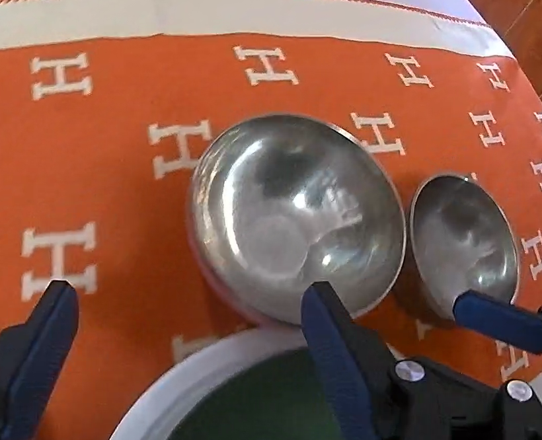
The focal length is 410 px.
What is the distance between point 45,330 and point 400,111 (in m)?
0.36

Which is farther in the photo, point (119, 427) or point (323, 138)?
point (323, 138)

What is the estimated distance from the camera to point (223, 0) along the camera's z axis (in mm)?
360

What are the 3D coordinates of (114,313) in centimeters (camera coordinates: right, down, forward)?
(-8.7, 5.5, 21.7)

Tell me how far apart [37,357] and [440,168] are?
0.36 meters

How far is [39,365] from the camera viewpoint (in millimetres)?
80

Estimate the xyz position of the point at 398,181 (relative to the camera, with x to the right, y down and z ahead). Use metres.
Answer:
(0.109, -0.030, 0.331)

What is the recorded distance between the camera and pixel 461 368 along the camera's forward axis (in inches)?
11.06

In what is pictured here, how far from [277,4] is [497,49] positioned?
0.37 meters

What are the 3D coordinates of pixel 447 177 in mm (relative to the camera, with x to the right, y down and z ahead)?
(128, -27, 272)

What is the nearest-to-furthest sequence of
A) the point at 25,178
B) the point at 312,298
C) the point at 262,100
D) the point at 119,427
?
the point at 312,298 → the point at 119,427 → the point at 25,178 → the point at 262,100

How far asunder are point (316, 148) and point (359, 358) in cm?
16.8

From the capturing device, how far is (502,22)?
5.224 ft

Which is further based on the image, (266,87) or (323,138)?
(266,87)

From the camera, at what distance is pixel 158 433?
0.18m

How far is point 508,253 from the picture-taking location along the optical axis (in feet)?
0.89

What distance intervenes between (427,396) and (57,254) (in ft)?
0.70

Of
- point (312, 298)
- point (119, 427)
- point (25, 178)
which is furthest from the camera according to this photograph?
point (25, 178)

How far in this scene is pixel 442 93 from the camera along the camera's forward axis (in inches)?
16.14

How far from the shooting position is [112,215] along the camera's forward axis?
0.24 meters

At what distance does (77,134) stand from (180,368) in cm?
17.1

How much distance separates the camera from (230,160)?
213 mm
